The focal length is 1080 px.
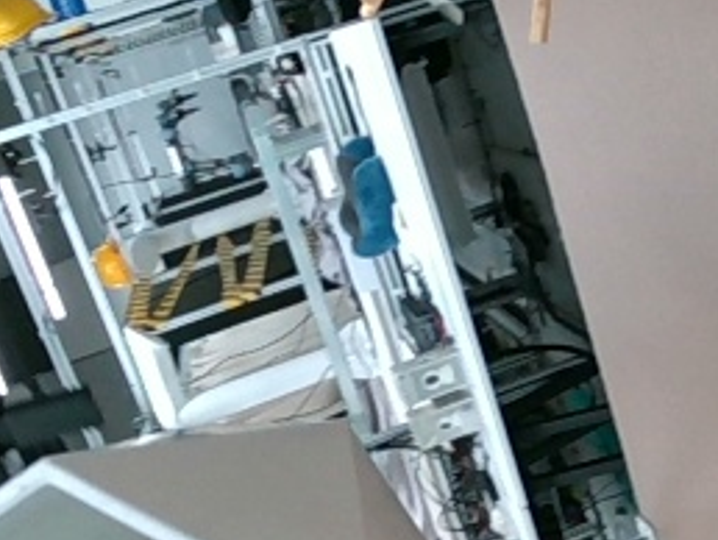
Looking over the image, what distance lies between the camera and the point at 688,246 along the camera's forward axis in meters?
1.017

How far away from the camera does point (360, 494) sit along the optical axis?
171 millimetres

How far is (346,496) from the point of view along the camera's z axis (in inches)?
6.64

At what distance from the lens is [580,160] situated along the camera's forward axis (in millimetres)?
1255

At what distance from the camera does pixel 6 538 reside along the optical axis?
17.1 cm

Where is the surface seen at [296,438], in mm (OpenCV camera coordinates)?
(-11, 29, 188)

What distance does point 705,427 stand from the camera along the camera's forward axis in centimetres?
113.1

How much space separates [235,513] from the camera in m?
0.160

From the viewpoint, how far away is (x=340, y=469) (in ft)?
0.583

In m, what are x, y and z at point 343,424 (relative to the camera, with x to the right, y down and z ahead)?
(-0.003, 0.028, 0.194)

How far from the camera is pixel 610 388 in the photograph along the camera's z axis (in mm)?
1459
